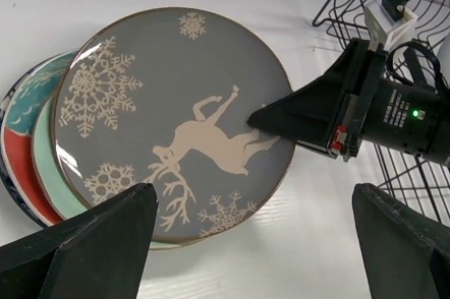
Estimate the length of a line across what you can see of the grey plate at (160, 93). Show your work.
Physical size ≈ 19.1 cm
Edges: (70, 68), (283, 174)
Size in pixels = √((283 − 70)² + (174 − 68)²) = 238 px
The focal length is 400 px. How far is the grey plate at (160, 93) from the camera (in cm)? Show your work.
Depth = focal length × physical size / size in pixels = 400 × 19.1 / 238 = 32.1 cm
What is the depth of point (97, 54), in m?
0.319
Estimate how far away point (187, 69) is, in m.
0.348
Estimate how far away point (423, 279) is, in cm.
8.4
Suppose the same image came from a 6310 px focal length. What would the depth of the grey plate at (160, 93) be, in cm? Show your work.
Depth = focal length × physical size / size in pixels = 6310 × 19.1 / 238 = 506.4 cm
